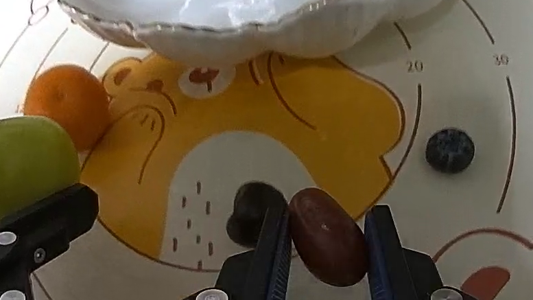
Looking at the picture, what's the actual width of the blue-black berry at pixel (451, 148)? 2.1 centimeters
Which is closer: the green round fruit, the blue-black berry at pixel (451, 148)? The green round fruit
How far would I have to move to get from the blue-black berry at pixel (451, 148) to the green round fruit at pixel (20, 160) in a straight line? 16.8 centimeters
